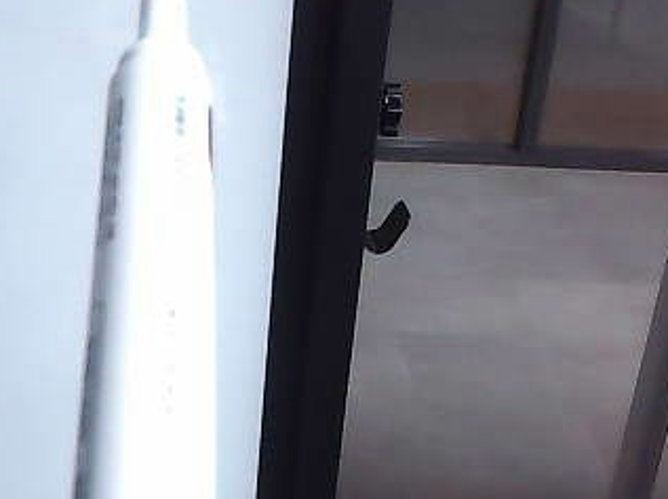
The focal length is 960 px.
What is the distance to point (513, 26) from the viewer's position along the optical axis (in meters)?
3.251

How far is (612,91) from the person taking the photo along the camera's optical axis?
3.312 meters

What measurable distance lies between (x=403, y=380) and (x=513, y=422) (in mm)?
242

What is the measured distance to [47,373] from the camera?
1.452ft

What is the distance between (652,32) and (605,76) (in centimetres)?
18.9

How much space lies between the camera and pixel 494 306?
2407mm

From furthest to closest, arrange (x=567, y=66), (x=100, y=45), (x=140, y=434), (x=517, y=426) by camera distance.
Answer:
(x=567, y=66)
(x=517, y=426)
(x=100, y=45)
(x=140, y=434)

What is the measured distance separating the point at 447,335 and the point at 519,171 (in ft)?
4.363

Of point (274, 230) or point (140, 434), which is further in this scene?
point (274, 230)

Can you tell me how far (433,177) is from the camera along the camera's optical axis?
3.288 m

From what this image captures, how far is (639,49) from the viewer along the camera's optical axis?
10.669ft

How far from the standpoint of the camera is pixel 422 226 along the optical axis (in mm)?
2863

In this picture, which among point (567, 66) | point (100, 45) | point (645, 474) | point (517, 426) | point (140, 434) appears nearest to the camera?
point (140, 434)

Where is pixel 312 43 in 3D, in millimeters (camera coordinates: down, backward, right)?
(-83, -388, -9)

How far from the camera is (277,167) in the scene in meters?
0.415

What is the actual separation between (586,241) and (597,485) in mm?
1191

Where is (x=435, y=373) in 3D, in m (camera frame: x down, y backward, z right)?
(0.268, -2.087, 0.216)

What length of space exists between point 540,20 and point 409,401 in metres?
1.697

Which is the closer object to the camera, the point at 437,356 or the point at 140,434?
the point at 140,434

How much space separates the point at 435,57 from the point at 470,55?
0.385 feet

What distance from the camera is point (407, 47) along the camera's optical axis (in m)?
3.276

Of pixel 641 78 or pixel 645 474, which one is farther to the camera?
pixel 641 78

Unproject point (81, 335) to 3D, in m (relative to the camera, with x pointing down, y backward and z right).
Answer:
(0.040, -0.437, -0.118)
